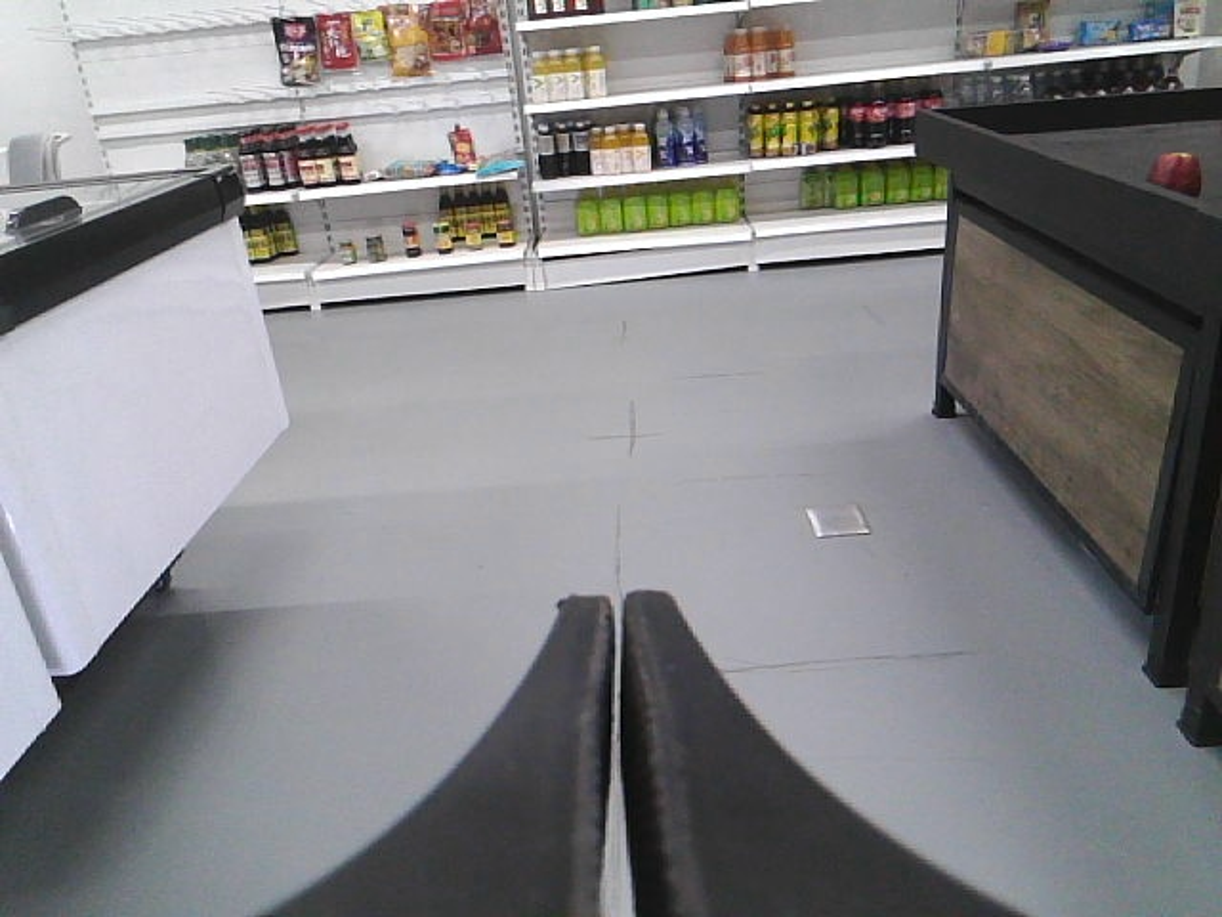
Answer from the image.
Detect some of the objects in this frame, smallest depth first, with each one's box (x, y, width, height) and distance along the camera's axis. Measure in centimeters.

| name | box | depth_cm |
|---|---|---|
| red apple | [1148, 153, 53, 44] | 140.6 |
| black wooden counter | [916, 90, 306, 596] | 162.5 |
| silver square plate | [806, 504, 65, 35] | 203.2 |
| white store shelf | [523, 82, 227, 35] | 380.1 |
| white store shelf | [533, 160, 217, 33] | 388.4 |
| white store shelf | [537, 222, 215, 38] | 396.5 |
| red snack bag | [315, 13, 44, 58] | 398.2 |
| green bottle | [859, 162, 27, 44] | 402.8 |
| white store shelf | [311, 243, 214, 42] | 402.8 |
| green bottle | [832, 164, 27, 46] | 403.4 |
| green bottle | [645, 185, 25, 44] | 404.1 |
| green bottle | [622, 189, 27, 44] | 404.3 |
| green bottle | [598, 191, 26, 42] | 407.8 |
| green bottle | [577, 193, 24, 44] | 408.2 |

